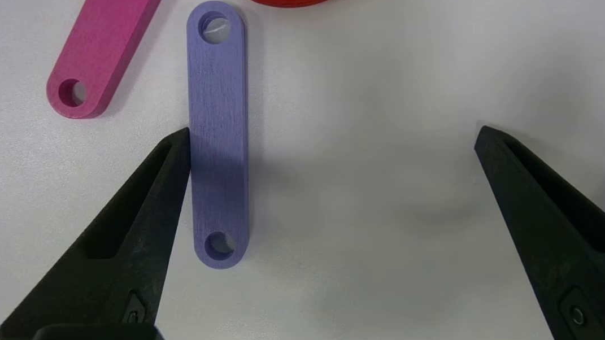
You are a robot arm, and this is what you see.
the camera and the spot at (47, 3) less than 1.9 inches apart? No
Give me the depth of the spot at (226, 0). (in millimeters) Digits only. 119
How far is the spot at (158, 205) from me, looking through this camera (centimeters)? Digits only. 9.1
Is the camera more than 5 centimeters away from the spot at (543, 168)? Yes
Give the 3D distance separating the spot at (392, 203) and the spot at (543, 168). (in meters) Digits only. 0.048
